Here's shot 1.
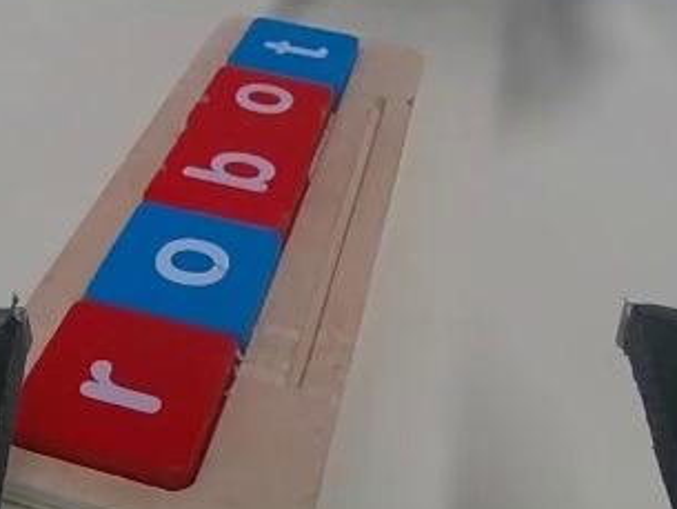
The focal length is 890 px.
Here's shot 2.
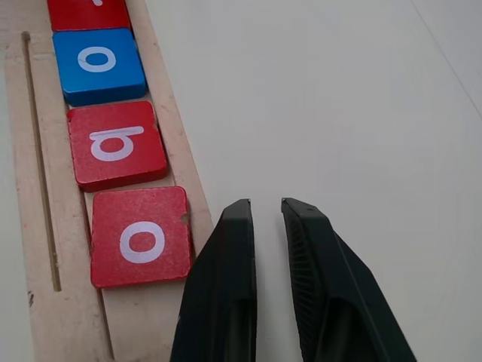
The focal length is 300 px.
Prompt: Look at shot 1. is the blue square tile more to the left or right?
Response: left

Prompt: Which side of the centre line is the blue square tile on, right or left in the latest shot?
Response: left

